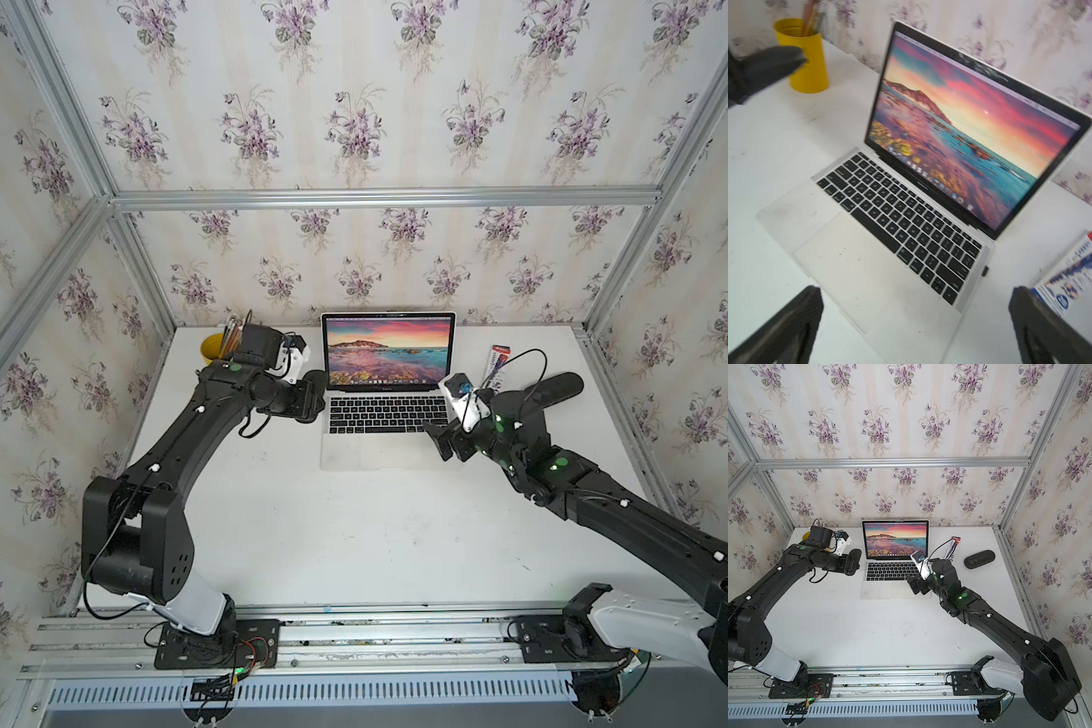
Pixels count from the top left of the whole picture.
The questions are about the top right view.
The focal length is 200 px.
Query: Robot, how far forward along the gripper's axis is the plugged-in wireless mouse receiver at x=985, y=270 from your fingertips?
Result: 0.157 m
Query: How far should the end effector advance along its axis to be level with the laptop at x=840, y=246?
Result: 0.158 m
